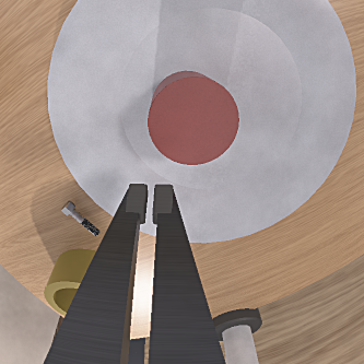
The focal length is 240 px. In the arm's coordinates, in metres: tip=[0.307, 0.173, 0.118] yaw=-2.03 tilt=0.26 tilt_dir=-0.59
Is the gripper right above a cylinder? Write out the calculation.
Cylinder: at (193, 118)
Where the gripper would land: (155, 140)
Error right in the image ≈ 0.022 m
Error up in the image ≈ 0.031 m
Image right, in the arm's axes = (cos(yaw), sin(yaw)) = (cos(-2.03), sin(-2.03)) = (-0.443, -0.896)
Image up, in the arm's axes = (-sin(yaw), cos(yaw)) = (0.896, -0.443)
Move = error right × image right + error up × image up = 0.022 × (-0.443, -0.896) + 0.031 × (0.896, -0.443) = (0.018, -0.033) m
Goal = tip + move = (0.307, 0.173) + (0.018, -0.033) = (0.325, 0.140) m
Length of the move = √(0.018² + (-0.033)²) = 0.038 m
Lined up (within 0.02 m)? 0.038 ≥ 0.02, so no
